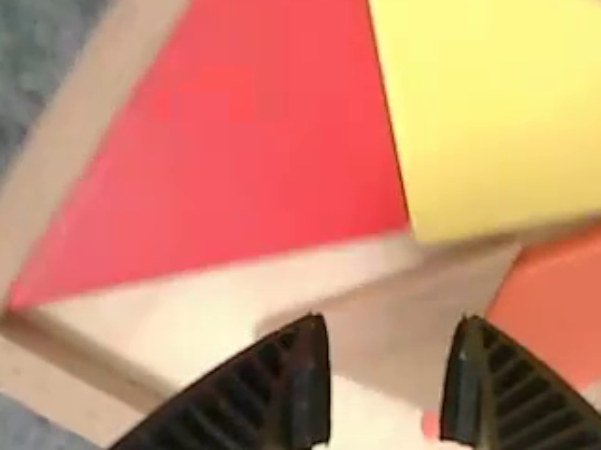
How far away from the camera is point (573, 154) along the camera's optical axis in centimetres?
13.4

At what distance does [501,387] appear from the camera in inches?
4.26

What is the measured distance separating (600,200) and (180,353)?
78mm

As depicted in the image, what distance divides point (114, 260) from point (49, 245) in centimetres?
1.1

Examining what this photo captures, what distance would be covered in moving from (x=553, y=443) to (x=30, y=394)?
0.310 feet

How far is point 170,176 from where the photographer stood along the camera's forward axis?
139 mm

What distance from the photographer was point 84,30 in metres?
0.143

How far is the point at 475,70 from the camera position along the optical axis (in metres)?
0.131

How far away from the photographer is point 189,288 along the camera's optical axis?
0.494 ft

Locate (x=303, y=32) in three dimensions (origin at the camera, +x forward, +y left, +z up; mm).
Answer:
(132, 0, 30)

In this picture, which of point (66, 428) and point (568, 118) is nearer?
point (568, 118)

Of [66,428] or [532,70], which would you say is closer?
[532,70]

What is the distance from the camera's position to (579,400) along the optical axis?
4.05 inches

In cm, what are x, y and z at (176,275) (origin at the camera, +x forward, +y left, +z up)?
(14.4, 2.0, -0.8)

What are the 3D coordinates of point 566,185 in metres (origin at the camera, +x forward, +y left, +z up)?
(0.135, -0.044, 0.006)

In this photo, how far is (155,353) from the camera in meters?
0.154

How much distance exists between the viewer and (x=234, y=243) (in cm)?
14.2

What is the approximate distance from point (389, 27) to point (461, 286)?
0.147 ft

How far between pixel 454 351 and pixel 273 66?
5.3cm

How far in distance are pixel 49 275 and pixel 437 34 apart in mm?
75
